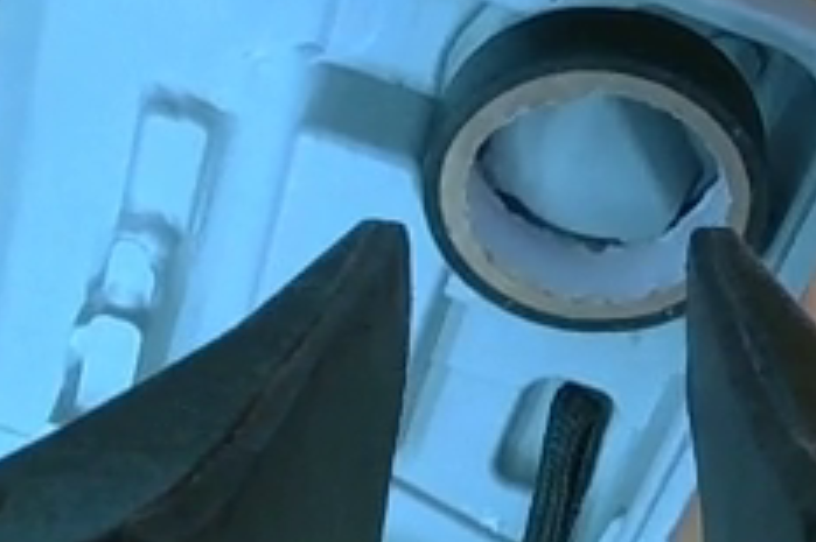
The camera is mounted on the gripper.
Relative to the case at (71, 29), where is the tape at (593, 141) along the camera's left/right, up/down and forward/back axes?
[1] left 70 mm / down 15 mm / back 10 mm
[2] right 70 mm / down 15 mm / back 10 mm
2
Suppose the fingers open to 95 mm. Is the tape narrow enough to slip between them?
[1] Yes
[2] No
1
